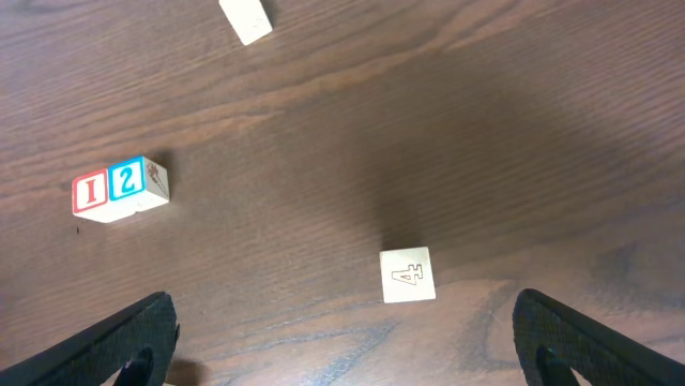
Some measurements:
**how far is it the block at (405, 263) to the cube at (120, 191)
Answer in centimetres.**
Around 21.1 centimetres.

